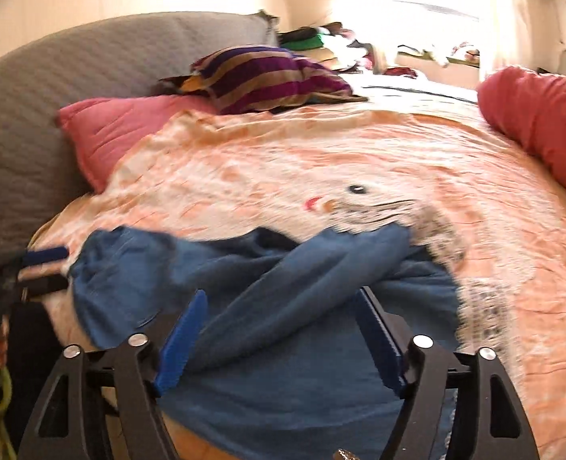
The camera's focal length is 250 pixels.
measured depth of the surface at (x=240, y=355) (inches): 6.9
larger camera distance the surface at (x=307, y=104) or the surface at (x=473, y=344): surface at (x=307, y=104)
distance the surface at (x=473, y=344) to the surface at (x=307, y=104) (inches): 33.8
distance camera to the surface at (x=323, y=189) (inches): 15.1
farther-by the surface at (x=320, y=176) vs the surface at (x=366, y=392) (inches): 10.8
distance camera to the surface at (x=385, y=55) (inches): 75.7
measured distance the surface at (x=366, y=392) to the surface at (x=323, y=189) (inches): 11.9
